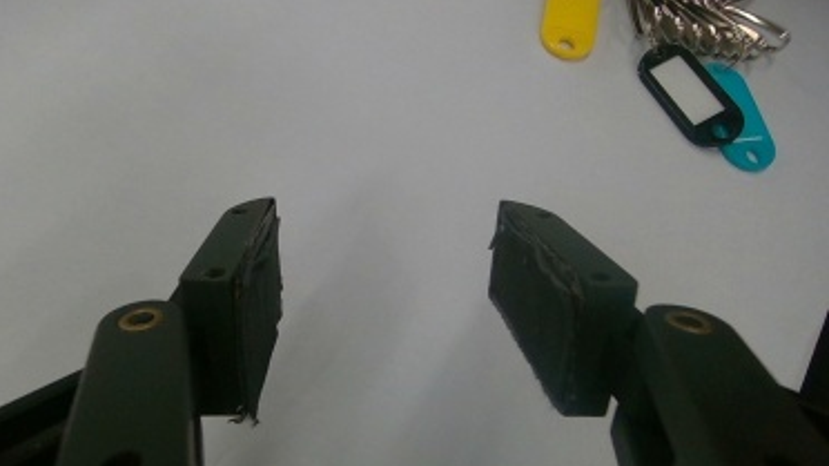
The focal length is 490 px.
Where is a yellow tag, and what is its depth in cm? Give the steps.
Location: (571, 14)
Edges: (543, 14), (596, 20)
Apparent span = √((596 - 543)² + (20 - 14)²) = 53 px
Actual span ≈ 2.2 cm
Depth = focal length · actual span / apparent span = 490 · 2.2 / 53 = 20.3 cm
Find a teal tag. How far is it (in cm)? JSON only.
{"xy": [752, 150], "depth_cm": 18.6}
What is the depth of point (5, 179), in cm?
14.9
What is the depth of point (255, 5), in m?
0.183
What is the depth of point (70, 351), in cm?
13.5
